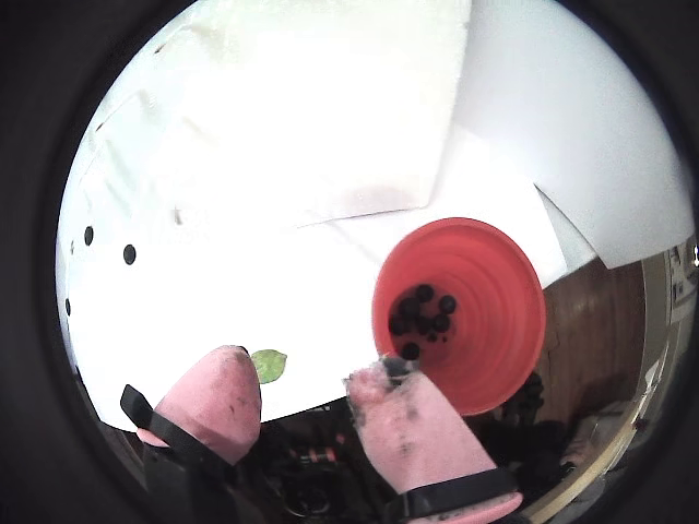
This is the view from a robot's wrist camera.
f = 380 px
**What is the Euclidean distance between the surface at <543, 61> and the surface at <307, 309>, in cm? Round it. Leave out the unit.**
11

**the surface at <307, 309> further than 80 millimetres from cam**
yes

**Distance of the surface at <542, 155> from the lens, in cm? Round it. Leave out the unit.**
13

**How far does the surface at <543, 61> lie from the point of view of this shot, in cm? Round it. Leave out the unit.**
13

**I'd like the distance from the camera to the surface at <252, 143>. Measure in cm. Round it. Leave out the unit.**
13

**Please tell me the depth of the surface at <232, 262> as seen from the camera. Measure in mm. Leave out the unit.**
128

